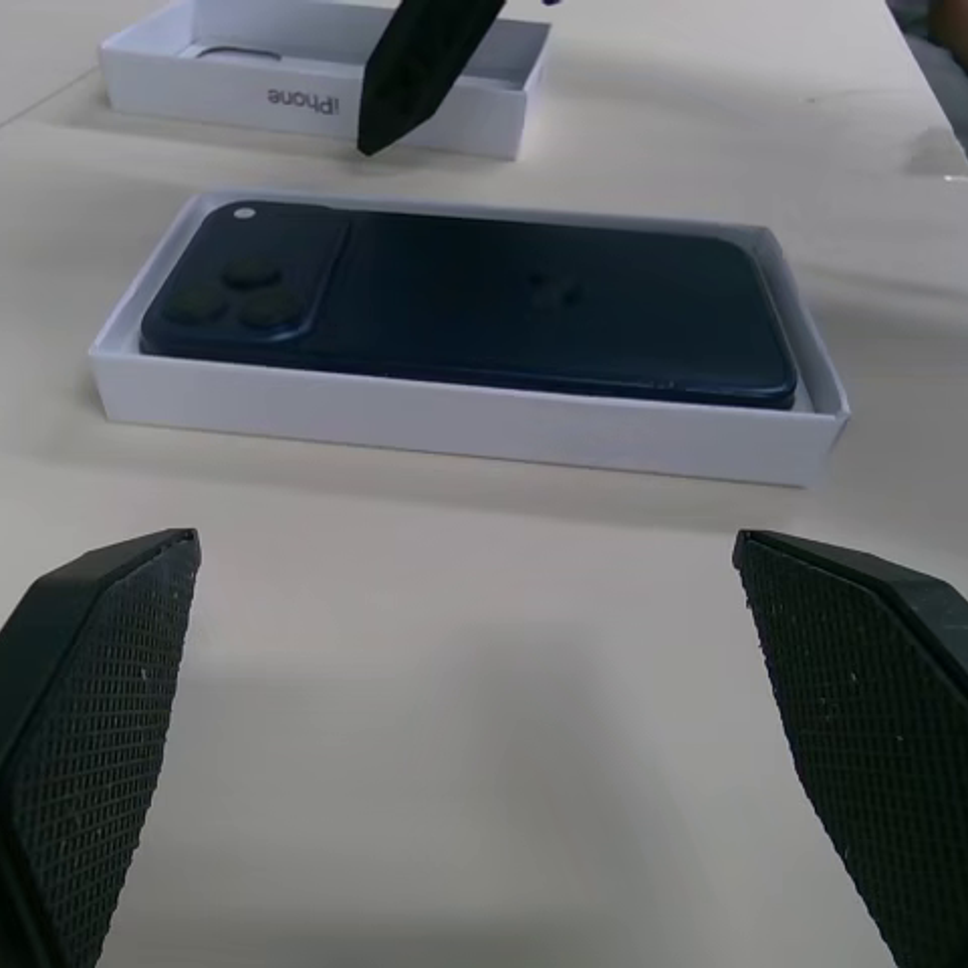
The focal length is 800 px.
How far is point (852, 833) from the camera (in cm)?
7.6
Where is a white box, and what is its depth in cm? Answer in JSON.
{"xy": [456, 416], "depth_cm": 18.0}
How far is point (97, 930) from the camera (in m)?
0.069
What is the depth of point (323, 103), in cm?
30.5
